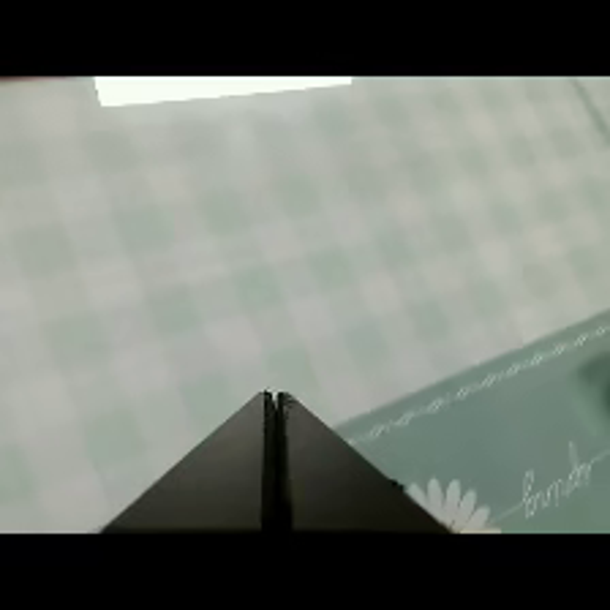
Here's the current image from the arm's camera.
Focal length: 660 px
Q1. Report the point-to-point distance between the spot at pixel (x=368, y=159) and the spot at pixel (x=104, y=409).
[1] 616 millimeters [2] 353 millimeters
A1. 2

Q2. How far away does the spot at pixel (x=104, y=409) sit from the point where this was shot?
[1] 942 millimeters [2] 240 millimeters [3] 476 millimeters
A2. 3

Q3. Is the spot at pixel (x=126, y=104) nearer to the point the photo was taken from than the spot at pixel (x=118, y=401)?
[1] No [2] Yes
A3. 1

Q4. What depth would a depth sensor at the camera report for the spot at pixel (x=368, y=268)?
[1] 607 millimeters [2] 5170 millimeters [3] 1240 millimeters [4] 2532 millimeters
A4. 1

Q5. How much larger is the depth of the spot at pixel (x=368, y=159) than that of the spot at pixel (x=83, y=437)?
[1] 182 millimeters [2] 94 millimeters
A5. 1

Q6. Quick check: how far is the spot at pixel (x=83, y=437) from the spot at pixel (x=118, y=401)?
[1] 35 millimeters [2] 51 millimeters [3] 17 millimeters [4] 25 millimeters
A6. 1

Q7. What distance separates the spot at pixel (x=25, y=368) from the camera?
[1] 279 millimeters [2] 168 millimeters [3] 463 millimeters
A7. 3

Q8. Please determine how far apart the spot at pixel (x=25, y=368) and the spot at pixel (x=126, y=104) are.
[1] 423 millimeters [2] 140 millimeters [3] 243 millimeters [4] 80 millimeters
A8. 3

